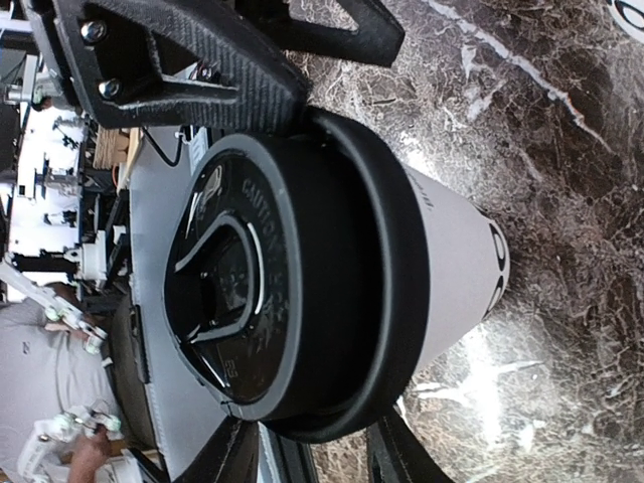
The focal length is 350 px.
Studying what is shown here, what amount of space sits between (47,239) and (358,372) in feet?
12.288

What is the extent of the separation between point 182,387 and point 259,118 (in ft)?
1.546

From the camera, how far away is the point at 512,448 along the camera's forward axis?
127 mm

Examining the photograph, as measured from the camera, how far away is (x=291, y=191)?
0.061 m

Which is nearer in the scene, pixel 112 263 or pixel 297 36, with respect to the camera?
pixel 297 36

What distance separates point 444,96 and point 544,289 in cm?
11.0

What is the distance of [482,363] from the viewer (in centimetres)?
14.6

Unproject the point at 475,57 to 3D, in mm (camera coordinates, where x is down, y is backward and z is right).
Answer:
(-96, -148, 85)

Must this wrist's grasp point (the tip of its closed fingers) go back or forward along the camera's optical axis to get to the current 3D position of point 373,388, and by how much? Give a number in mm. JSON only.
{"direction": "back", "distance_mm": 35}

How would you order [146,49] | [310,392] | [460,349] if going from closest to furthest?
1. [310,392]
2. [146,49]
3. [460,349]

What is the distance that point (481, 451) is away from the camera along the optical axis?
14.0 centimetres

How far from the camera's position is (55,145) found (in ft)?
8.814

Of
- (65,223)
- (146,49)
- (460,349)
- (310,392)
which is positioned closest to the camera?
(310,392)

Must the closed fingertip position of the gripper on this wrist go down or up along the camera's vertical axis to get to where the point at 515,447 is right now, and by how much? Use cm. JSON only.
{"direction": "down", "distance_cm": 4.7}

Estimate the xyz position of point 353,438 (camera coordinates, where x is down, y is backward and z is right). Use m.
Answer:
(0.132, -0.205, 0.028)

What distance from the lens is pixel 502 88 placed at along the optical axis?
0.139 m

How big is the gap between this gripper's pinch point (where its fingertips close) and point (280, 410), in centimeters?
3.6

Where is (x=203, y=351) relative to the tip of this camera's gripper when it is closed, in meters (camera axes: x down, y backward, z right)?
(-0.019, -0.003, -0.033)

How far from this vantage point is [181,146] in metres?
0.443

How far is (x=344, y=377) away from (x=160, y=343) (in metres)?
0.540

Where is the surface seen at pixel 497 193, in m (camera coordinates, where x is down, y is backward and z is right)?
(-0.022, -0.144, 0.086)

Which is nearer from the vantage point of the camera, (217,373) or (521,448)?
(217,373)

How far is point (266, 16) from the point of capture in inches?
4.65

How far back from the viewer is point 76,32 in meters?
0.066

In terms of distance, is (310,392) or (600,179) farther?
(600,179)

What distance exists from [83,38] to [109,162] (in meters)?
0.796
